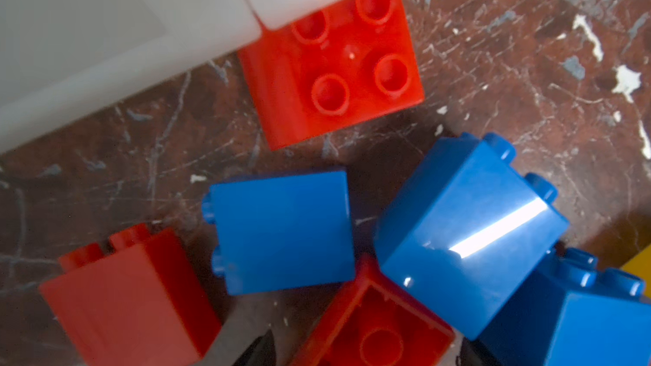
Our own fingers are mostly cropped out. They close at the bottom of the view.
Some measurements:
Measure the sideways offset of the small red lego @ (375,345) from the jaws.
Just about 0.3 cm right.
What up/down adjustment of the end effector, in its own frame, centers it on the small red lego @ (375,345)?
Approximately 0.8 cm up.
